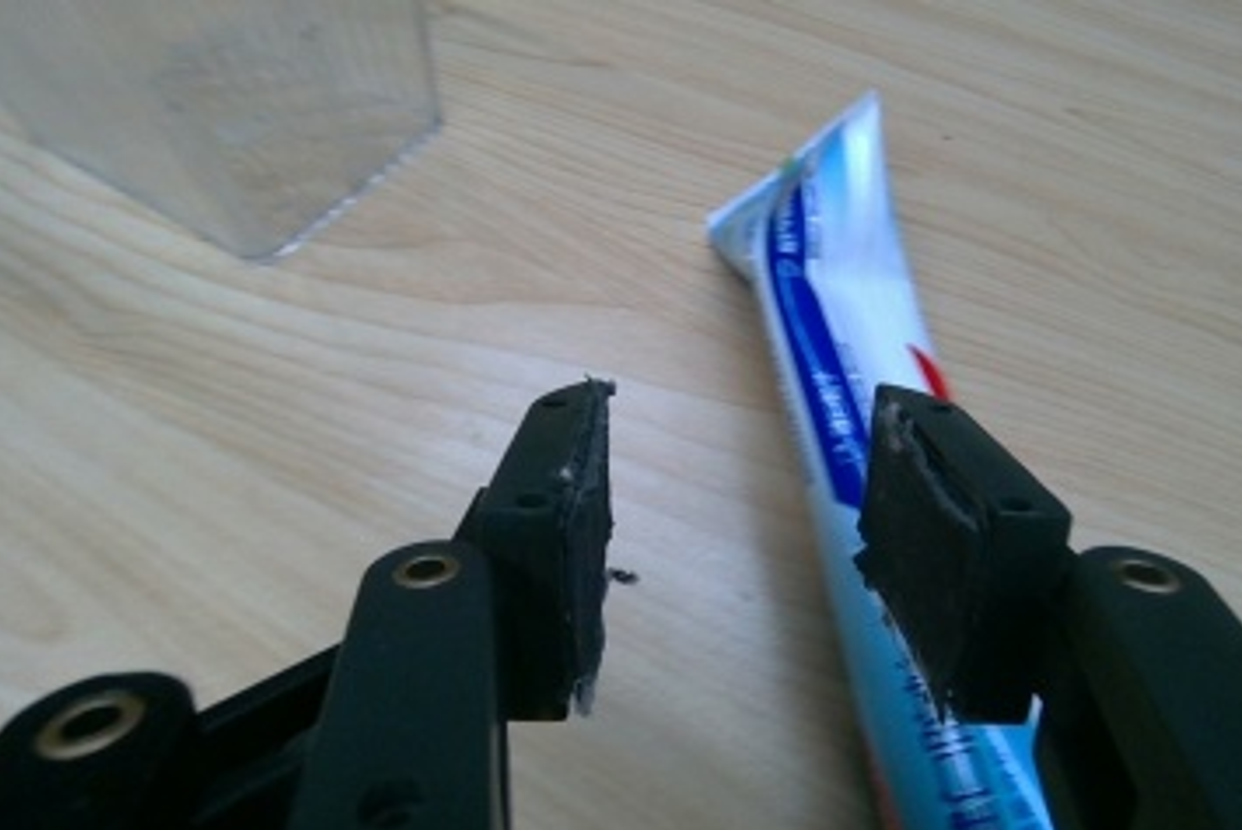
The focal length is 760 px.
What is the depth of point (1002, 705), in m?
0.079
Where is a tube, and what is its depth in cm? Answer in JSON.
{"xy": [823, 264], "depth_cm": 17.4}
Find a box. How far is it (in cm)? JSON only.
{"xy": [236, 106], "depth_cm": 17.7}
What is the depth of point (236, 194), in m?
0.191
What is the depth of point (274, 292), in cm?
20.6
